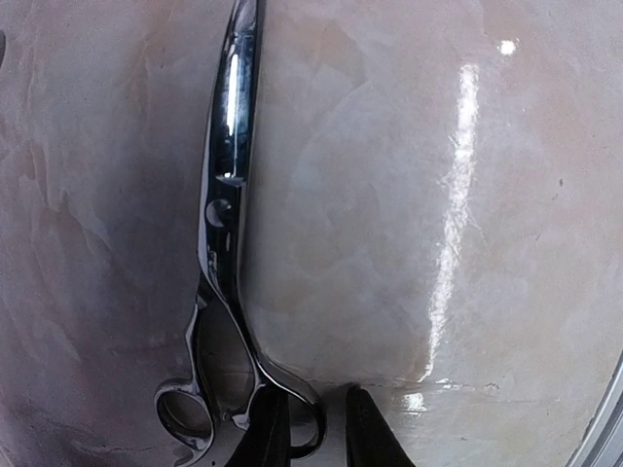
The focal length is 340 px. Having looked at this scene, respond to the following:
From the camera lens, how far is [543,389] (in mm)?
90

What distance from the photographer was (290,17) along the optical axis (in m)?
0.078

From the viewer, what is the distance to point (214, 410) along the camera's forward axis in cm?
9.8

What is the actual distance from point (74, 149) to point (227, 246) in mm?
61

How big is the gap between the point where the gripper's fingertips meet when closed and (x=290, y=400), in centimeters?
0.8

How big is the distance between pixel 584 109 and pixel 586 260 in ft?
0.150

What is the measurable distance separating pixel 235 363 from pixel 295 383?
19 millimetres

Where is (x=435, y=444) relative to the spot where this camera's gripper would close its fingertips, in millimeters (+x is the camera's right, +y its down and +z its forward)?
(40, 20, 2)

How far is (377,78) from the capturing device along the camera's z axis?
79 millimetres

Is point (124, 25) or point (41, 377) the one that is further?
point (41, 377)

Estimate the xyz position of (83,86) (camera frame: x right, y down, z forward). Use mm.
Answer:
(-72, -47, 85)

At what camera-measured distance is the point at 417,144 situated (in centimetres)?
8.2

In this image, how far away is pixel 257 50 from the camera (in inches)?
3.14

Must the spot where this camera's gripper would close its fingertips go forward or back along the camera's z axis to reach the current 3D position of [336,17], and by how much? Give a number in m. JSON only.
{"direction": "back", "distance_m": 0.017}

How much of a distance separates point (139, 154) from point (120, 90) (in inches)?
0.84

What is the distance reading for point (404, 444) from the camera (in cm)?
9.7

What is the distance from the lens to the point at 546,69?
2.93 inches

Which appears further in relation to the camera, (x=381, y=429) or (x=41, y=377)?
(x=41, y=377)

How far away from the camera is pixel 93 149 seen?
0.088 m

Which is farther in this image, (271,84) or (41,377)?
(41,377)

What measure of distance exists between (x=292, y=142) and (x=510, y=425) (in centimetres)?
11.7

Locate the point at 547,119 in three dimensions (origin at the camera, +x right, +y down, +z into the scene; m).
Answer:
(0.066, -0.032, 0.077)

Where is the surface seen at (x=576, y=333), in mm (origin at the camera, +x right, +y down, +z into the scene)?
(87, 33, 86)

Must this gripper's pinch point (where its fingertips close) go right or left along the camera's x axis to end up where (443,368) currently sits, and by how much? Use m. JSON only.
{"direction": "right", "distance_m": 0.037}

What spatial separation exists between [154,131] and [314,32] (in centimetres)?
5.1
